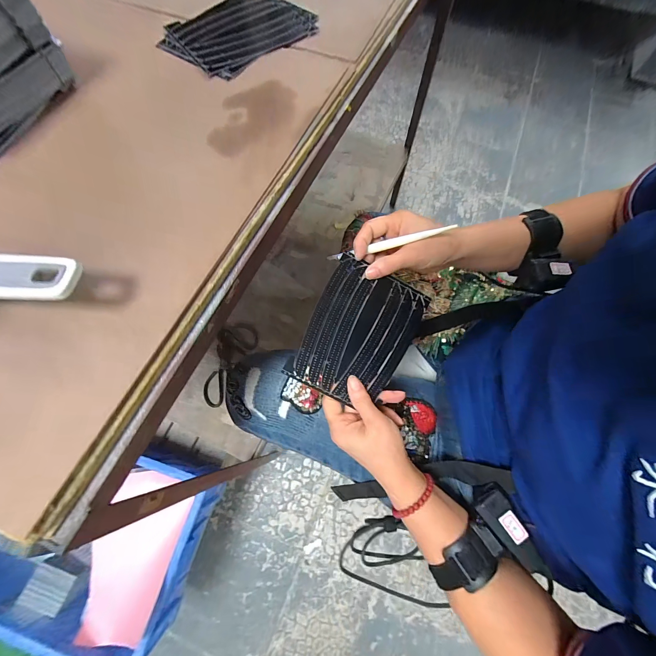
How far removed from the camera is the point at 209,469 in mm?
711

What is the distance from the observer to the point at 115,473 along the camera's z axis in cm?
21.4

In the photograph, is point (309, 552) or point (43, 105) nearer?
point (43, 105)

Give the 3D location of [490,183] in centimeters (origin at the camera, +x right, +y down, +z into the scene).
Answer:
(69.6, -61.9, 122.6)

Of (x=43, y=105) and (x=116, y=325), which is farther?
(x=43, y=105)

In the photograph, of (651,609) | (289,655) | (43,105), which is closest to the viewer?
(651,609)

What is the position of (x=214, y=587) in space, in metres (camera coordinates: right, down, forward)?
(-0.313, 0.720, 0.793)

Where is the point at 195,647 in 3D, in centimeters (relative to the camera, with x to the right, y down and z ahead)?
(-34.6, 83.6, 74.8)

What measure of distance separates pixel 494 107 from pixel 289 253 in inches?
51.85

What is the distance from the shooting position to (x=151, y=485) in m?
0.632

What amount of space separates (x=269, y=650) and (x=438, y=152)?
181.9 cm

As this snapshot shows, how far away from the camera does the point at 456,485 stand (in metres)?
0.335

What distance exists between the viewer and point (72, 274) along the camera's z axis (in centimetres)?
19.6

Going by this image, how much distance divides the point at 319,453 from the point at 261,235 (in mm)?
286

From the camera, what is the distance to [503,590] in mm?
262

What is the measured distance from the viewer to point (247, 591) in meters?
0.796

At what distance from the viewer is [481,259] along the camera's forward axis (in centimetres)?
33.7

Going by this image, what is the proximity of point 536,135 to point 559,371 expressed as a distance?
165.0 centimetres

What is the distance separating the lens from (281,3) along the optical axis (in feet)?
1.274

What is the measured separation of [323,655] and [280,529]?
0.315 m

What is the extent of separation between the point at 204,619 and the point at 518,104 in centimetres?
231.6

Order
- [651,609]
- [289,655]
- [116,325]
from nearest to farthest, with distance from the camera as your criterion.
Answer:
[651,609]
[116,325]
[289,655]
